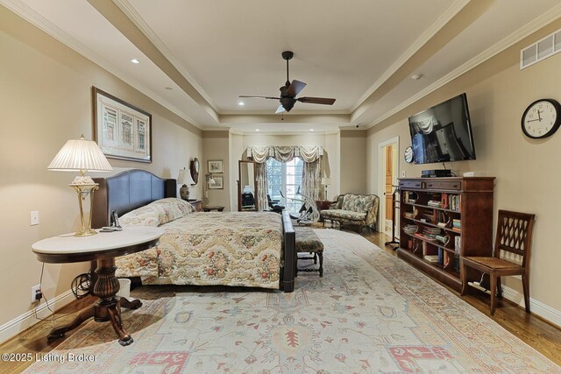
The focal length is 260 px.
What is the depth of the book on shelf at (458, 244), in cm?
318.2
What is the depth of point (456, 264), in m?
3.387
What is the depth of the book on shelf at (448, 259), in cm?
343.0
